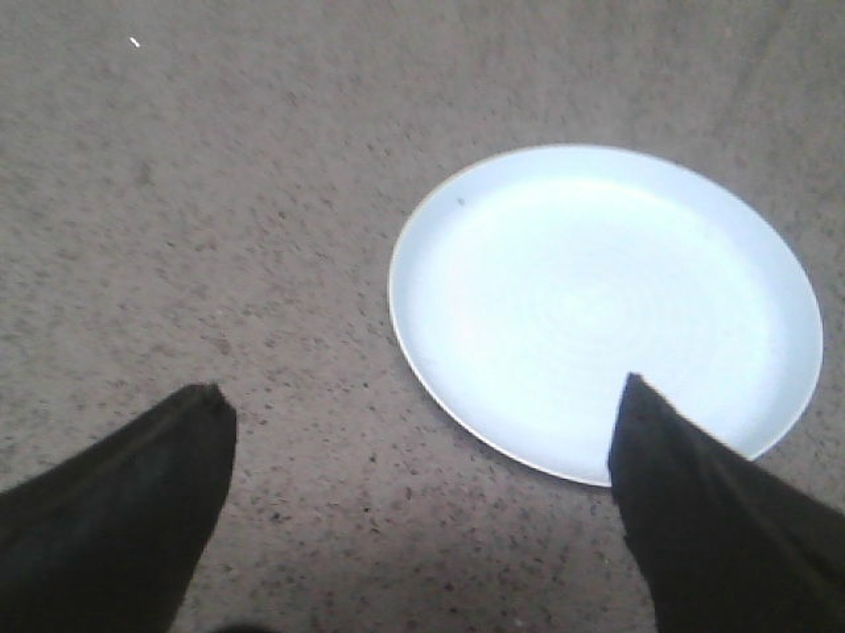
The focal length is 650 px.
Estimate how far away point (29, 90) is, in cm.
39.8
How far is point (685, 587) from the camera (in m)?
0.09
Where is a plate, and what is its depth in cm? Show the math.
Pixel: (561, 269)
Edges: (402, 347), (804, 273)
Apparent size = √((804 - 402)² + (347 - 273)²) = 409 px
Actual size ≈ 18.1 cm
Depth = focal length × actual size / apparent size = 650 × 18.1 / 409 = 28.8 cm
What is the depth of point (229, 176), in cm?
35.3
